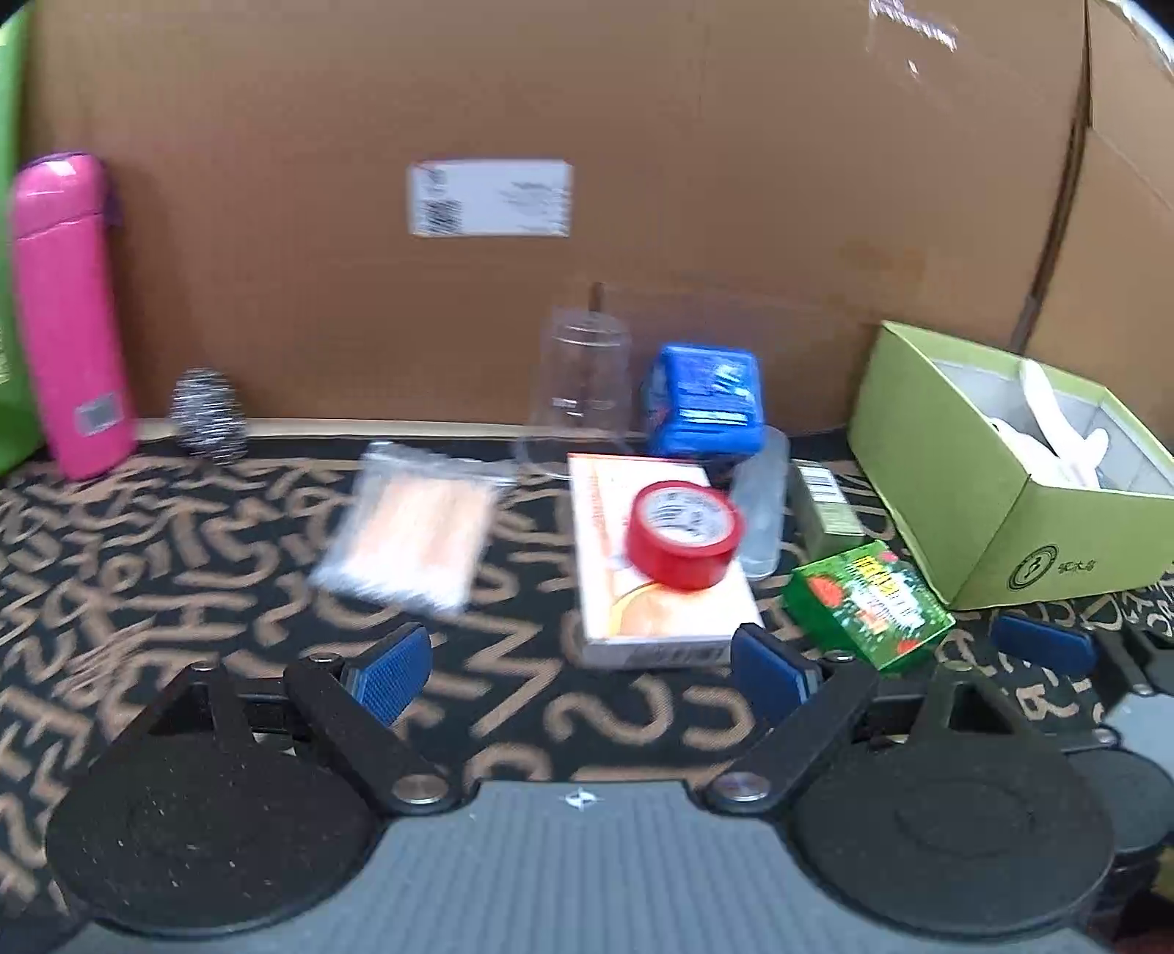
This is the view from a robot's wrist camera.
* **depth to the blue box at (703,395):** 27 cm
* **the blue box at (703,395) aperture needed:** 6 cm
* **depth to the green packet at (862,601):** 21 cm
